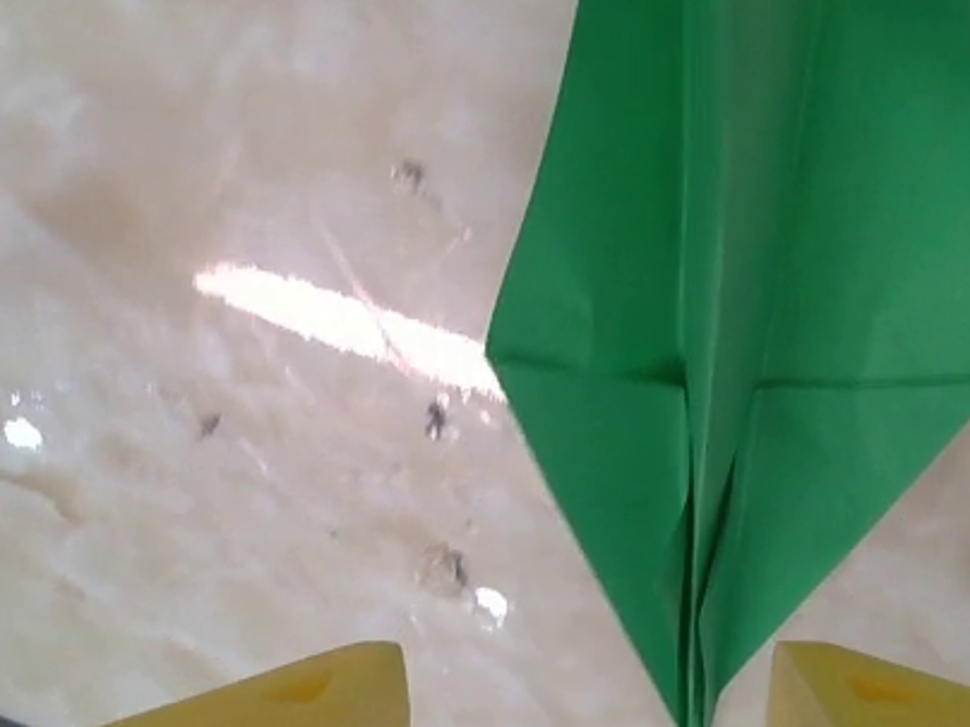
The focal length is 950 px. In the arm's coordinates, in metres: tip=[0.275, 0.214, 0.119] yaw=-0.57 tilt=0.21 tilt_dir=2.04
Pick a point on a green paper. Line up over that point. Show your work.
Green paper: at (745, 337)
Going straight down, the gripper lands at: (669, 371)
Gap right in the picture ≈ 0.013 m
Gap up in the picture ≈ 0.001 m
Picture right, in the arm's axes = (cos(yaw), sin(yaw)) = (cos(-0.57), sin(-0.57)) = (0.842, -0.540)
Picture up, in the arm's axes = (-sin(yaw), cos(yaw)) = (0.540, 0.842)
Move = gap right × picture right + gap up × picture up = 0.013 × (0.842, -0.540) + 0.001 × (0.540, 0.842) = (0.011, -0.006) m
New position = tip + move = (0.275, 0.214) + (0.011, -0.006) = (0.286, 0.208) m
Length of the move = √(0.011² + (-0.006)²) = 0.013 m
Lined up before moving (within 0.02 m)? 0.013 < 0.02, so yes
